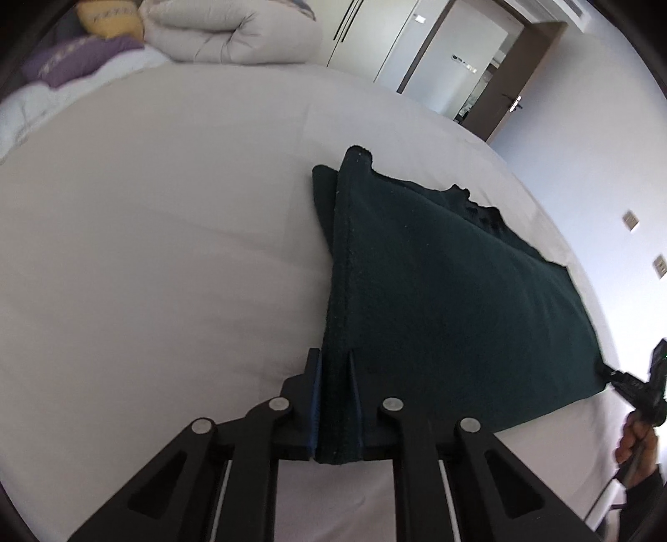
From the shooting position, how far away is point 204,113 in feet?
0.920

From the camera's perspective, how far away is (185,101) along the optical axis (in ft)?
0.993

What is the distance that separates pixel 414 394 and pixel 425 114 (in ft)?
3.279

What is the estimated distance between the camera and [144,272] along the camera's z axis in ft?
0.451

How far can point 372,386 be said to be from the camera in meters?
0.090

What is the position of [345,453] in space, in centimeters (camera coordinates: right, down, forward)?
(0.6, 8.0, 9.9)

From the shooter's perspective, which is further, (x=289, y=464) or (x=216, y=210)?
(x=216, y=210)

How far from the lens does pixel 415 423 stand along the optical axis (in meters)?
0.067

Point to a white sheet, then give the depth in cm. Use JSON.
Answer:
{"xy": [166, 271], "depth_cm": 14.3}

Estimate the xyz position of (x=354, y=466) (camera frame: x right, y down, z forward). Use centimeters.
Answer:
(1.3, 10.5, 11.8)

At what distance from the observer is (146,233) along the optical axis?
0.152 meters

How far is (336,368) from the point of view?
0.389 feet

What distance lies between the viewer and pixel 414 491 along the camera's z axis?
1.66 inches

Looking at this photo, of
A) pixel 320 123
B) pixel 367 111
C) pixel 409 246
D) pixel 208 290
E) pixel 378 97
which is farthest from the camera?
pixel 378 97

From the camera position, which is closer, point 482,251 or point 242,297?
point 242,297

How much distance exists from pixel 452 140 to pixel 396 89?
210.6 centimetres

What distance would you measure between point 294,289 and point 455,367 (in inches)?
4.78

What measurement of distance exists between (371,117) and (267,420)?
0.569 metres
